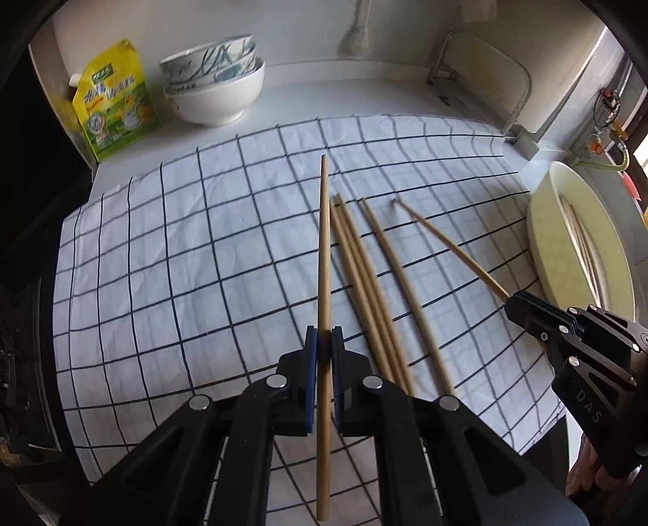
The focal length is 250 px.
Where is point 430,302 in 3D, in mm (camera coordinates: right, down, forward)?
(93, 27, 201)

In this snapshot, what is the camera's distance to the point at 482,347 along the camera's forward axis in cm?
18.6

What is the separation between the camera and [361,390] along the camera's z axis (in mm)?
73

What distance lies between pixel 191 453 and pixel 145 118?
16.32 inches

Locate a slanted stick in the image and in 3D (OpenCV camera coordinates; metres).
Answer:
(446,239), at (0.102, -0.027, 0.189)

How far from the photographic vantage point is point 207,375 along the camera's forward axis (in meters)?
0.16

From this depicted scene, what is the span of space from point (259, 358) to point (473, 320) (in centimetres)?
18.8

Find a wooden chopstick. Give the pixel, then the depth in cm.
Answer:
(324, 243), 14.9 cm

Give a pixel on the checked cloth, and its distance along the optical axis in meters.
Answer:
(182, 251), 0.198 meters

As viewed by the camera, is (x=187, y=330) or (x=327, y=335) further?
(x=187, y=330)

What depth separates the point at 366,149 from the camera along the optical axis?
26.2 cm

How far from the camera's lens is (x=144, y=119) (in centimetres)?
24.6

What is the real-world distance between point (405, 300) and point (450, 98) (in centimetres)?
46.0

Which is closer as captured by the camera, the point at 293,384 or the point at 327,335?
the point at 293,384

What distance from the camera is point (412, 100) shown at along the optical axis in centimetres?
34.6

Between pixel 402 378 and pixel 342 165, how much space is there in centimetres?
21.5

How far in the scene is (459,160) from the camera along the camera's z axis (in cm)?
28.2

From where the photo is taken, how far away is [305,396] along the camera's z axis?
0.07m

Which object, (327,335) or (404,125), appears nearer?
(327,335)

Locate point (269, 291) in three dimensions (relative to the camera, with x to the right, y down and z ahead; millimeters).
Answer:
(-42, 16, 191)
